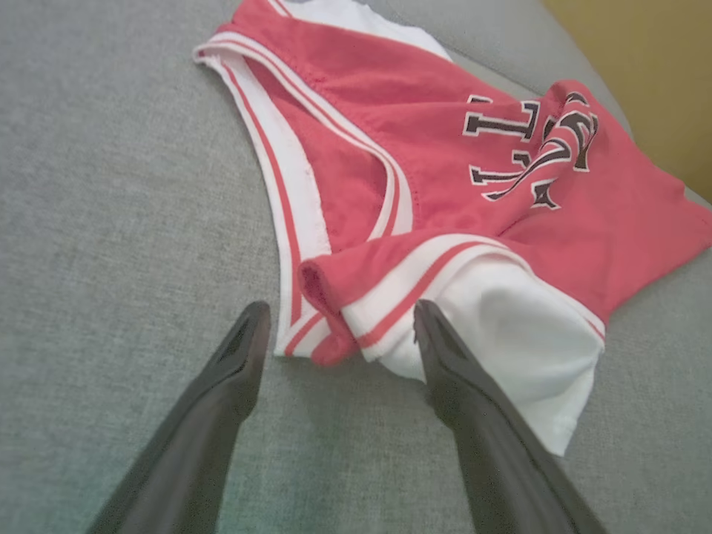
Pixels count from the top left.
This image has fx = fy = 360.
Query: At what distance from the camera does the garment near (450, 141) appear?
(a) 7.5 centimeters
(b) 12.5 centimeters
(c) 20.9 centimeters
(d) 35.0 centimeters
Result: (c)
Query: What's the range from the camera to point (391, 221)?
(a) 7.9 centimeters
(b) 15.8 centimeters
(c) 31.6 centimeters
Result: (b)
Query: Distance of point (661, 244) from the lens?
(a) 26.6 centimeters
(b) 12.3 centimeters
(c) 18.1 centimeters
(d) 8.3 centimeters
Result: (a)
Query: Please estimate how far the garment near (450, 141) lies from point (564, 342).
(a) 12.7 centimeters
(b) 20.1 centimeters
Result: (a)
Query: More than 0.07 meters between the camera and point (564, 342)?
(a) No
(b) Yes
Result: (b)
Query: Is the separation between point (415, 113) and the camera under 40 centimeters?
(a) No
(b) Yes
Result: (b)
